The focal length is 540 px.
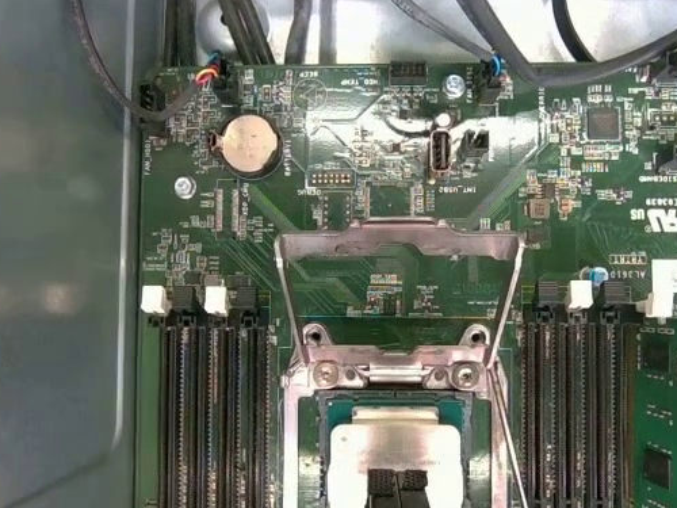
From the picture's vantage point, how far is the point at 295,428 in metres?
0.180

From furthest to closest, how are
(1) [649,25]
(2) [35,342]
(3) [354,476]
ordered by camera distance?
1. (1) [649,25]
2. (3) [354,476]
3. (2) [35,342]

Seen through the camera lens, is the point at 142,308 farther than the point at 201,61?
No

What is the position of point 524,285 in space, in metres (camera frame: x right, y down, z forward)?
(0.063, 0.011, 0.179)

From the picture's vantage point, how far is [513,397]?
0.576 ft

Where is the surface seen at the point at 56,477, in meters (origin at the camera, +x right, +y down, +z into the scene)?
(-0.078, 0.061, 0.147)

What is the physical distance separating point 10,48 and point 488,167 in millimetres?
141

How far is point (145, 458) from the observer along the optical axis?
0.183 m

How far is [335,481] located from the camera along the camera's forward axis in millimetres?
169

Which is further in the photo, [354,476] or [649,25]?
[649,25]

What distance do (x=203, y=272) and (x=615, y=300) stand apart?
13.6cm

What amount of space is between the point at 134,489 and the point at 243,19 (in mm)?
176

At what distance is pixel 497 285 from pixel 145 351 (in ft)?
0.403

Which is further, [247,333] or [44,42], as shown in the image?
[247,333]

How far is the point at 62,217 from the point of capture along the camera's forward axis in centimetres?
15.3

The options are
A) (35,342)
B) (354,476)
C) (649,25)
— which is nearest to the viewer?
(35,342)

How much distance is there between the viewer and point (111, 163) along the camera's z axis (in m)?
0.182

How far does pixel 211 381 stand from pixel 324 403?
40 millimetres

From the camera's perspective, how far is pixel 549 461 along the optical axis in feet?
0.564

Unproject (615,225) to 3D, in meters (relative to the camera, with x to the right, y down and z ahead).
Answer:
(0.095, -0.010, 0.180)

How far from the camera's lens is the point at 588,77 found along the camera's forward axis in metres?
0.177

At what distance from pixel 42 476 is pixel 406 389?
10.8 cm

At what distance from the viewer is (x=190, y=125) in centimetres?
19.7
